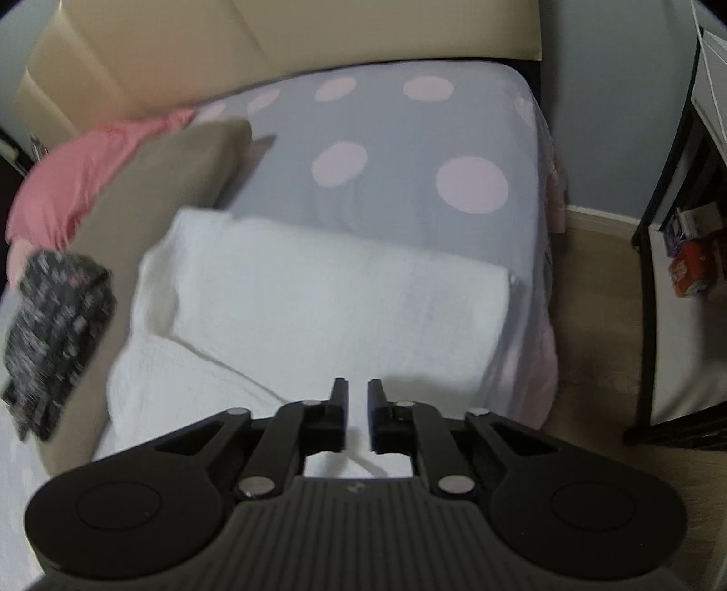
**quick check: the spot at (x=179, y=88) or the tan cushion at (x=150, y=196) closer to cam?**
the tan cushion at (x=150, y=196)

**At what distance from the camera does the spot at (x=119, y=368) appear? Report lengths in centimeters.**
about 28.8 centimeters

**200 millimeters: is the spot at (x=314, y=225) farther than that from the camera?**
yes

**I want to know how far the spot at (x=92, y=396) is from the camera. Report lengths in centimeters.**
about 29.0 centimeters

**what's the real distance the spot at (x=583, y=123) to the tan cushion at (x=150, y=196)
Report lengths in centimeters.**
about 74.5 centimeters

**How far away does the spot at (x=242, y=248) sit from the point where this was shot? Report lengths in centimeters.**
about 27.7 centimeters

